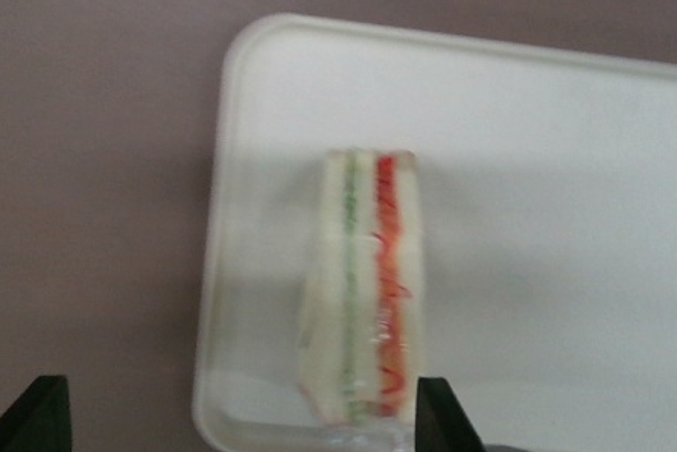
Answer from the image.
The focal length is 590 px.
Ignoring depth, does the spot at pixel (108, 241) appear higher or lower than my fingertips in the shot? higher
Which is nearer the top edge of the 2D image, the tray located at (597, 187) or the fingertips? the tray located at (597, 187)
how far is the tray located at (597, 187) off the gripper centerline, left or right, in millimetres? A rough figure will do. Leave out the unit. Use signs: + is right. +189
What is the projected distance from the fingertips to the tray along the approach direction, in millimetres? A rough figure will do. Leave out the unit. 181
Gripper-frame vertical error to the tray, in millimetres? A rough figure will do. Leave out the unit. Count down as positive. -27
